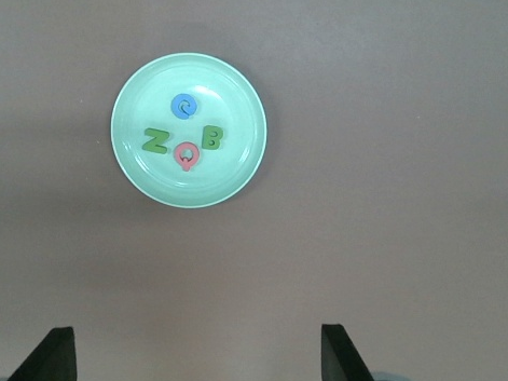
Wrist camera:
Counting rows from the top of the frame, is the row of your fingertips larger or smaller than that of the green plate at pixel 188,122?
Larger
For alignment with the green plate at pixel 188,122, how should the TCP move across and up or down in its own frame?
Left 3.5 centimetres, up 9.1 centimetres
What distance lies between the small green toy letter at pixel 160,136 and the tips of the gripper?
40.8 centimetres
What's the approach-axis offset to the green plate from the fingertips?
39.8 centimetres
